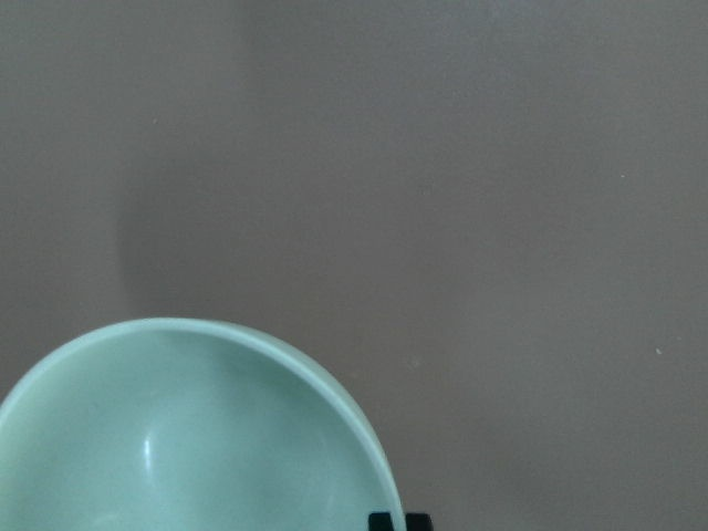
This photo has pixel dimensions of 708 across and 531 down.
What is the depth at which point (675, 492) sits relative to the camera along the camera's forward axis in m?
0.26

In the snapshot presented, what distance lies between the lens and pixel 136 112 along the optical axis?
0.29 meters

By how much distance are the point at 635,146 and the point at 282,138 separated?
0.18m

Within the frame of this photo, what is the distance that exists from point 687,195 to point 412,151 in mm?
139

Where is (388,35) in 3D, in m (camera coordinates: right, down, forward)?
(0.018, -0.120, 0.270)

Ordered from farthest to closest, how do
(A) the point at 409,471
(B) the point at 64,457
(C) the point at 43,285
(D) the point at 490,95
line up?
1. (C) the point at 43,285
2. (A) the point at 409,471
3. (D) the point at 490,95
4. (B) the point at 64,457

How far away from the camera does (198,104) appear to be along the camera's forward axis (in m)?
0.29

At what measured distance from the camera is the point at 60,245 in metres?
0.31

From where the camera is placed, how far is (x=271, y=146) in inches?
11.13

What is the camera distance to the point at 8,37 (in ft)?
0.99

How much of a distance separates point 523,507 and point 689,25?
0.26 meters

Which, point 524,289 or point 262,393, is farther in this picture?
point 524,289

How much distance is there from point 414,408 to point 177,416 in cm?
13.4

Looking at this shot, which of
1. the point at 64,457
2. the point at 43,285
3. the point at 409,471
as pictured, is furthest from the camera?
the point at 43,285

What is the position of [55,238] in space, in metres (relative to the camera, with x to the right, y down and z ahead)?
(-0.179, -0.015, 0.306)

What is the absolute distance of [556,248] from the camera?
265 mm

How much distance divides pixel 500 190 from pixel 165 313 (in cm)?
20.1

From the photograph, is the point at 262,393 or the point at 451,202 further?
the point at 451,202

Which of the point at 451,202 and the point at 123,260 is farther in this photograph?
the point at 123,260

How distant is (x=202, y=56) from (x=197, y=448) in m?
0.21

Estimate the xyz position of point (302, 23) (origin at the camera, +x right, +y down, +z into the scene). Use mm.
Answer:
(-28, -129, 276)

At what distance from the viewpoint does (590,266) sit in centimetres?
26.3

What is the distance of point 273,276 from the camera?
11.34 inches
